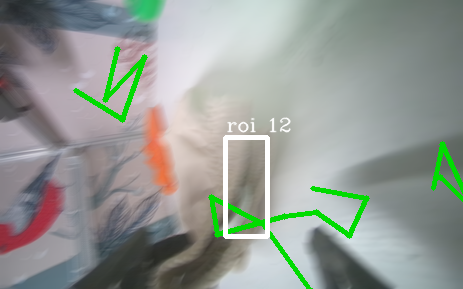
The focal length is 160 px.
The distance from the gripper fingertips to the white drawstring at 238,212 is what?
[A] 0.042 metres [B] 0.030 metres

B

